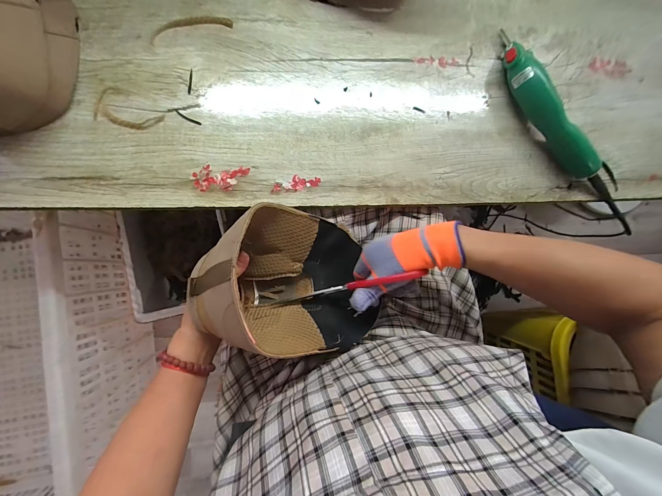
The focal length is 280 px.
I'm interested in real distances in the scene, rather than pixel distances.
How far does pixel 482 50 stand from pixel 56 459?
92.3cm

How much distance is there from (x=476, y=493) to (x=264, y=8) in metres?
0.57

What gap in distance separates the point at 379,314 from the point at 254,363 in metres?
0.18

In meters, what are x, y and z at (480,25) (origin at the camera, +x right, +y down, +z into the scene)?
(0.235, -0.350, 0.448)

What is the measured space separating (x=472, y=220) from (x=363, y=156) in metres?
0.58

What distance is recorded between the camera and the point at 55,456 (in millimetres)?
443

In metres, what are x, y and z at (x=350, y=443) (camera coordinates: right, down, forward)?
(0.012, 0.124, 0.181)

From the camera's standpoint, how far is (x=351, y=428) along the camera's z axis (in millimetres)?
191

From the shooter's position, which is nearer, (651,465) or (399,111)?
(651,465)

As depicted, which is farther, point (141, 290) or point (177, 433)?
point (141, 290)

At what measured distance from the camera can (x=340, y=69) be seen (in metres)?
0.41

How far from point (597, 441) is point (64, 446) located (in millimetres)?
674

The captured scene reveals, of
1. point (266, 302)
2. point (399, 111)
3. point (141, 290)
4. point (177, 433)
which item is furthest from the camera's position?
point (141, 290)

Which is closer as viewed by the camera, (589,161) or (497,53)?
(589,161)

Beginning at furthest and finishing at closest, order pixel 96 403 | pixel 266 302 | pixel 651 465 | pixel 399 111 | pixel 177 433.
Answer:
pixel 96 403 → pixel 399 111 → pixel 266 302 → pixel 177 433 → pixel 651 465

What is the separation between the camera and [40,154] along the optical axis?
353 mm

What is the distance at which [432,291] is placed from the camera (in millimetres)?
403

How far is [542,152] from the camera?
43.3cm

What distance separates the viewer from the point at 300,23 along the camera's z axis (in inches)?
16.22

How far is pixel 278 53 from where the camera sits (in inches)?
15.87

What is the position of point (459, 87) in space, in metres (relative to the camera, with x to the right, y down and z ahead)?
(0.195, -0.245, 0.433)

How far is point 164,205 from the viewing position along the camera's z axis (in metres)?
0.36

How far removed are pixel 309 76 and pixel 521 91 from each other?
31.0 cm
